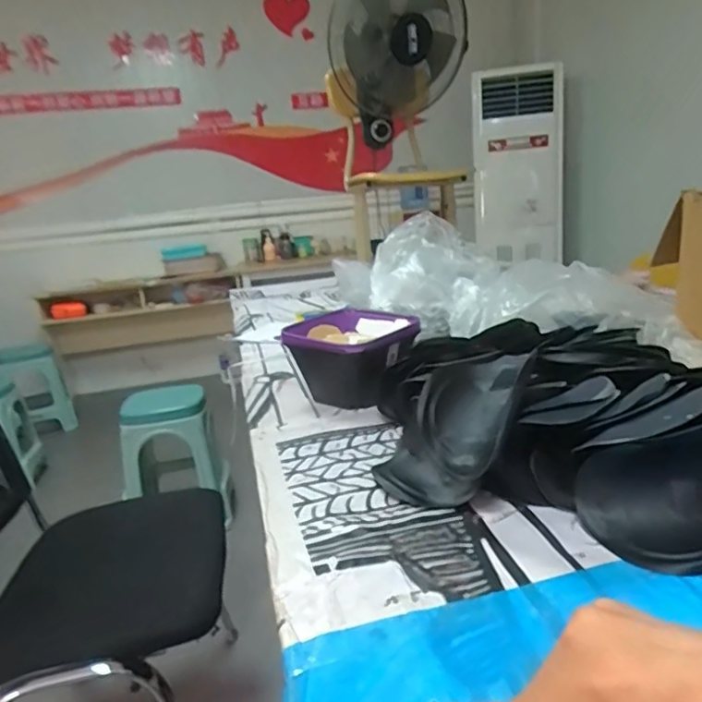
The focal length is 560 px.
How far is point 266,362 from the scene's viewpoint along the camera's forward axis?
123.2cm

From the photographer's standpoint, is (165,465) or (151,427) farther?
(165,465)

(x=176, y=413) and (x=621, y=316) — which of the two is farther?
(x=176, y=413)

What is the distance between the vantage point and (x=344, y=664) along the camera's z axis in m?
0.40

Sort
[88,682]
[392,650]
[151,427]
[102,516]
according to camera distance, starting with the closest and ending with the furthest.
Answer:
[392,650]
[88,682]
[102,516]
[151,427]

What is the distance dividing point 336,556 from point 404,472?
16.5 cm

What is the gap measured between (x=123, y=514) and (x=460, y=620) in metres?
1.11

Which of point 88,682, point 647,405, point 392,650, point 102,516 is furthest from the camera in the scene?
point 102,516

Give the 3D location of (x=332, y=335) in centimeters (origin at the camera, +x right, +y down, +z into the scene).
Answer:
(-3.2, -2.7, 100.7)

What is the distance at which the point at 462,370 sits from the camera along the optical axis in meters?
0.62

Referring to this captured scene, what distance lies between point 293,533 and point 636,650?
1.334ft

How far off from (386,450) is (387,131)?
5.162 feet

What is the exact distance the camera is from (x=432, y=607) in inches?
17.42

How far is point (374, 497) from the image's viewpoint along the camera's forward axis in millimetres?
615

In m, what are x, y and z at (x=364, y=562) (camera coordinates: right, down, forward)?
(0.012, 0.189, 0.503)

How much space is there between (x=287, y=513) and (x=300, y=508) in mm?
15

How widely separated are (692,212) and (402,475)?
0.66 meters

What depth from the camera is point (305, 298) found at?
220.3cm

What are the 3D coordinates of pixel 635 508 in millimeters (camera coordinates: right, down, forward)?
(255, 141, 506)

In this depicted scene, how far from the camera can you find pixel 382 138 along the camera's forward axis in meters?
2.03

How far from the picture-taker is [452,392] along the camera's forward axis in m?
0.59

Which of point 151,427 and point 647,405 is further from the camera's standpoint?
point 151,427

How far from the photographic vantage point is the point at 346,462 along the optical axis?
2.334 ft
